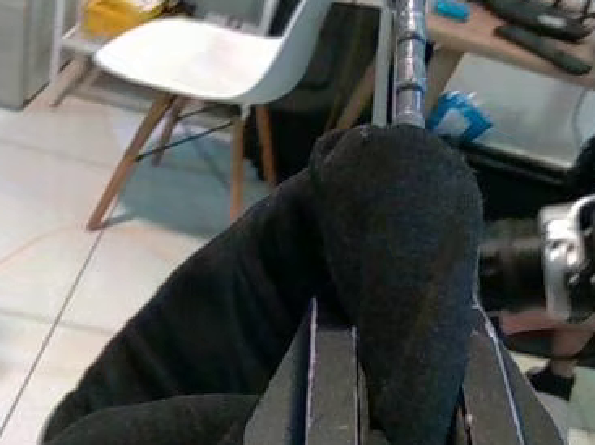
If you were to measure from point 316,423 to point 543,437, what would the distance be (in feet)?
0.082

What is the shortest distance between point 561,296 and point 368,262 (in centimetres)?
31.4

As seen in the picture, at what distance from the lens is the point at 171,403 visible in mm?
124

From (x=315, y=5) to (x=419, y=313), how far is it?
118.1cm

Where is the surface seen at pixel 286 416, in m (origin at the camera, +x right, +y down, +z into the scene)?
(-0.001, 0.022, 0.075)

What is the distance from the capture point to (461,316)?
0.076 meters

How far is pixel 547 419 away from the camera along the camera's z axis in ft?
0.239

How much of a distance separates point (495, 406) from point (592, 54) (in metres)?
1.140

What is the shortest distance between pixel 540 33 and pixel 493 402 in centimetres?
111.1

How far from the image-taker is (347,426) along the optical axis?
0.234 feet

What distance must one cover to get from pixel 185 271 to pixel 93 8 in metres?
1.746

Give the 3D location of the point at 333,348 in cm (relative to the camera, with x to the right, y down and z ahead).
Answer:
(0.4, 1.5, 8.1)

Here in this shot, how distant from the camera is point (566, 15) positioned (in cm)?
111.6

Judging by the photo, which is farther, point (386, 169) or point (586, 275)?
point (586, 275)

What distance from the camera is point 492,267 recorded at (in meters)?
0.381

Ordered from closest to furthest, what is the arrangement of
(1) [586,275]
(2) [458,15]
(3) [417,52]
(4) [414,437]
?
(4) [414,437], (3) [417,52], (1) [586,275], (2) [458,15]

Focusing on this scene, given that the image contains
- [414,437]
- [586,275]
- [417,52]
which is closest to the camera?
[414,437]

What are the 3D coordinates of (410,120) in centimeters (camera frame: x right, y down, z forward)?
(1.8, -1.6, 10.2)

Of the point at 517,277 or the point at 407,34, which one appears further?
the point at 517,277

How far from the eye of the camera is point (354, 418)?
7.2 centimetres

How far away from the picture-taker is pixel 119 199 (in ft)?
5.335

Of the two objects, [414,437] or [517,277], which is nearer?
[414,437]

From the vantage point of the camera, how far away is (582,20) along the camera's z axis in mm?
1144
